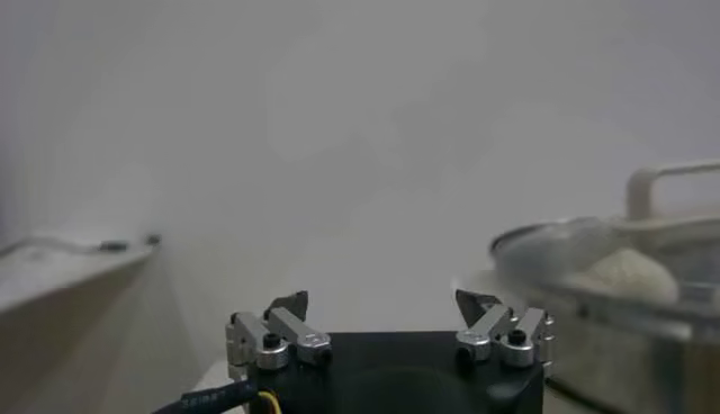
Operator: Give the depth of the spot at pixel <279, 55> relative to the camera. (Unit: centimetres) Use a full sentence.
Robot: The spot at pixel <279, 55> sits 59.2 centimetres from the camera.
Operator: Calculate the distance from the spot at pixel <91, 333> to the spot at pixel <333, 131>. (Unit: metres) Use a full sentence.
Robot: As the crow flies, the spot at pixel <91, 333> to the spot at pixel <333, 131> is 0.558 metres.
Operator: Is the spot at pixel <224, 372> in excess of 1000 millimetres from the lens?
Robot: nope
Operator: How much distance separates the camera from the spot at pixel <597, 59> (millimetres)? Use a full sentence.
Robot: In camera coordinates, the spot at pixel <597, 59> has a depth of 579 millimetres.
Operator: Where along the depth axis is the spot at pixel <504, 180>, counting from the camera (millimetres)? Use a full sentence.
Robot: The camera sees the spot at pixel <504, 180> at a depth of 606 millimetres.
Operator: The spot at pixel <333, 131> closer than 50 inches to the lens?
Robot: yep
